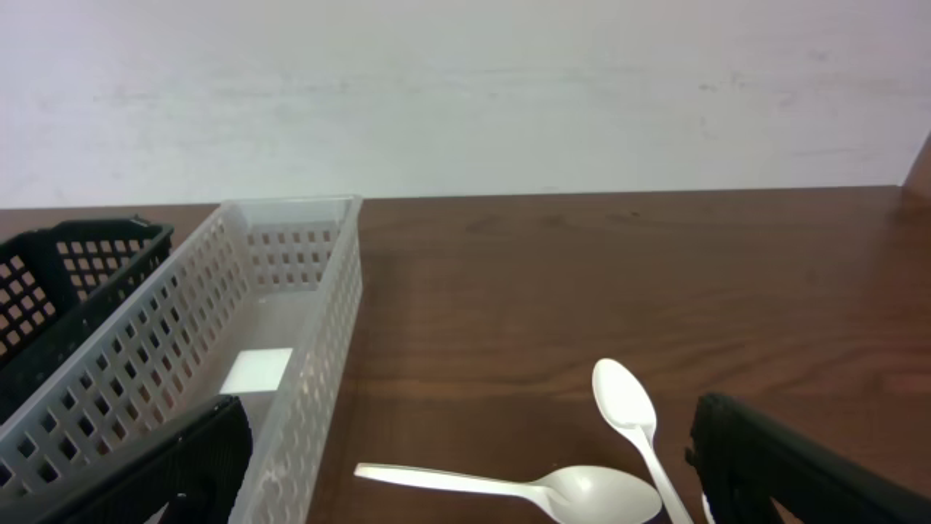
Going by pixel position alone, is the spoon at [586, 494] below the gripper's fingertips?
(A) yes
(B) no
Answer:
A
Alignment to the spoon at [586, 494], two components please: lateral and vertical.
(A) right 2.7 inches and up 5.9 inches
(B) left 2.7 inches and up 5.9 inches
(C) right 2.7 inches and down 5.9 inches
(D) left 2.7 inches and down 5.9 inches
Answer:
C
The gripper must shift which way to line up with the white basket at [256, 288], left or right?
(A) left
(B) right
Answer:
A
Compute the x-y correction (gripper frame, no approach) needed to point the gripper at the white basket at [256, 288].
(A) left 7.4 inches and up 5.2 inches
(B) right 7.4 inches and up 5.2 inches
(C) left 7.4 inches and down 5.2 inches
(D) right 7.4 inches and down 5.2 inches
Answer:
C
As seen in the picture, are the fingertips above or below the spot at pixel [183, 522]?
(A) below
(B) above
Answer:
B
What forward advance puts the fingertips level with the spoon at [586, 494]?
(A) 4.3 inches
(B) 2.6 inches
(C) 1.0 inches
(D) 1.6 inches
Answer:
A
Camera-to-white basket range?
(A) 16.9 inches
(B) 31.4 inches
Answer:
A
